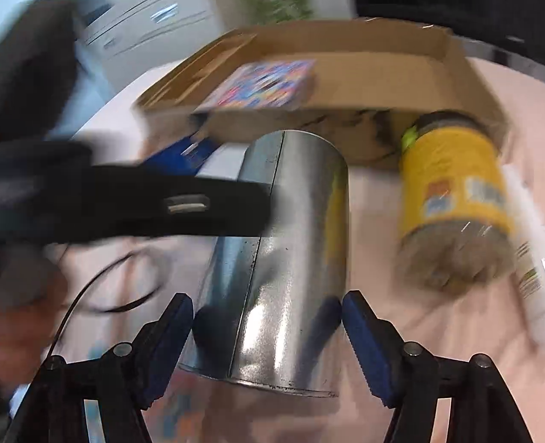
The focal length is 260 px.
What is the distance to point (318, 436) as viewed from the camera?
0.369 ft

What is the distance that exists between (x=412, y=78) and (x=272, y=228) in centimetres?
35.0

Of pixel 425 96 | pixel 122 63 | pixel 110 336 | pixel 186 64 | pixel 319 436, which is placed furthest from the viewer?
pixel 122 63

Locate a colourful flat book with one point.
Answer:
(262, 82)

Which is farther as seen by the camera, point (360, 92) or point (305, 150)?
point (360, 92)

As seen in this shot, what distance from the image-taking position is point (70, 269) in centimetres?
24.2

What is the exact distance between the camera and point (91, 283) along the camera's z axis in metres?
0.221

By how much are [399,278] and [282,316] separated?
0.351ft

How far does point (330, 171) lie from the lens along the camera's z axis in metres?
0.133

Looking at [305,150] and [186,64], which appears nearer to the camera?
[305,150]

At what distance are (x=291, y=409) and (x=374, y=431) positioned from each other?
5.2 centimetres

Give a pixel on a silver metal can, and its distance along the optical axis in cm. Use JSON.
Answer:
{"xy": [279, 254], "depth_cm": 10.3}

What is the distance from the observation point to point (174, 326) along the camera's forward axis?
0.085m

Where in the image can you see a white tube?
(541, 272)

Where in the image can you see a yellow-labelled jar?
(455, 203)

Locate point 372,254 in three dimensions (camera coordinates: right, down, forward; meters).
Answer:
(0.070, 0.023, 0.175)

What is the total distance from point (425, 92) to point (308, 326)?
1.097 ft

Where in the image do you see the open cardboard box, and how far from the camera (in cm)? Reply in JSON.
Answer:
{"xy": [352, 70], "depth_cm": 34.4}

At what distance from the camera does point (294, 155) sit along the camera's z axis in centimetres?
13.1

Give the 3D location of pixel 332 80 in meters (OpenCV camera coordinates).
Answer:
(0.086, -0.201, 0.332)

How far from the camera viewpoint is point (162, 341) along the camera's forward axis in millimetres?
74

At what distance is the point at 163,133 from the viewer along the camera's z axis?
0.311 metres
